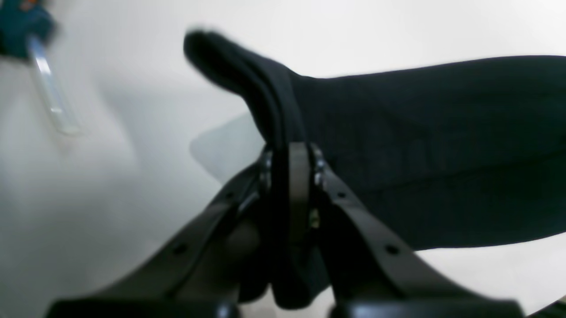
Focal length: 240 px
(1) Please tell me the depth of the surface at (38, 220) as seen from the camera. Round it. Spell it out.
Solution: Twenty-one centimetres
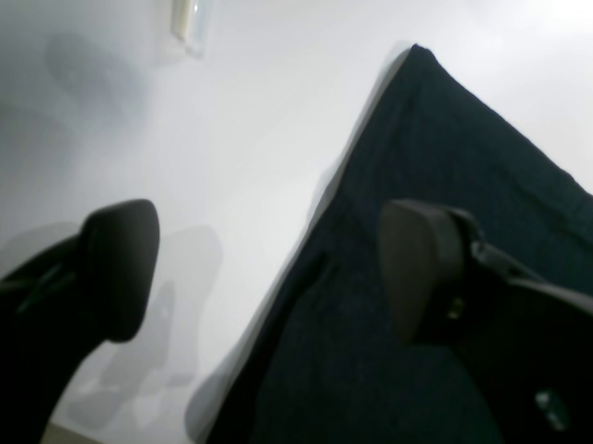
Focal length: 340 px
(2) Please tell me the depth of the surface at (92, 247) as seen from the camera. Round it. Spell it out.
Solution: Seven centimetres
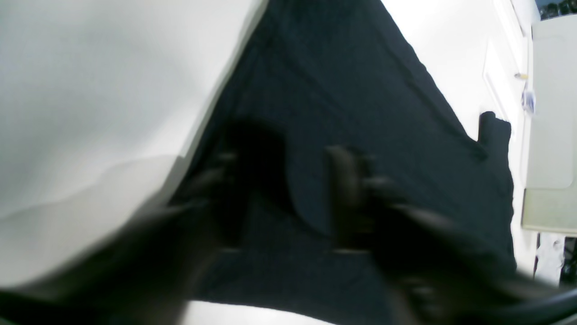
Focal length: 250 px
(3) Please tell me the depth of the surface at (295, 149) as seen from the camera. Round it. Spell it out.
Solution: Twenty centimetres
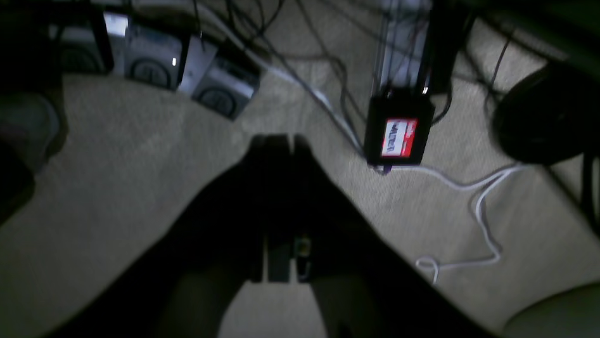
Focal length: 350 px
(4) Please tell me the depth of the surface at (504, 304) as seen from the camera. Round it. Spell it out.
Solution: One hundred thirteen centimetres
